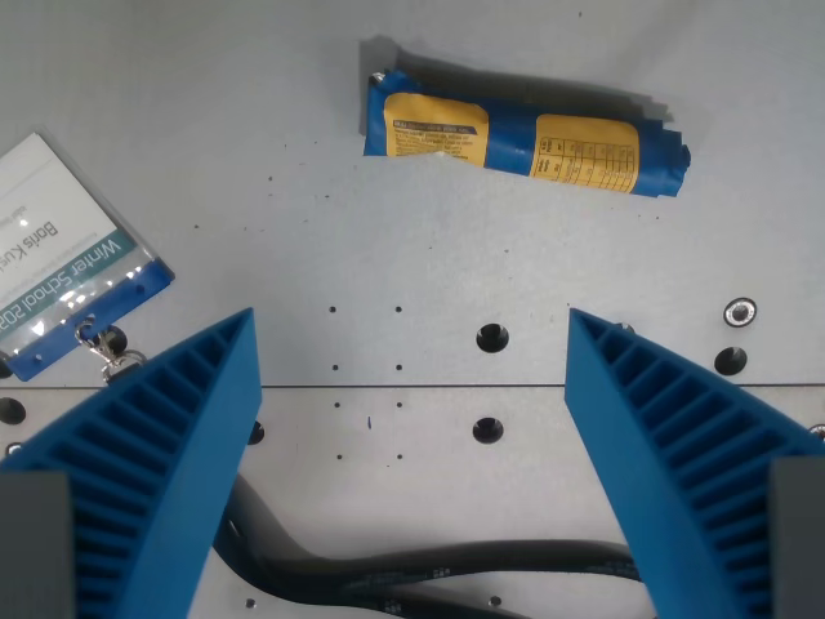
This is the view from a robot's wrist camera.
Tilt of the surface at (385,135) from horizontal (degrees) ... 28
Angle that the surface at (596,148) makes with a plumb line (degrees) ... 58
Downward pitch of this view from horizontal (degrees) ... 65
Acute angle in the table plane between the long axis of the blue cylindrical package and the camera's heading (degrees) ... 81
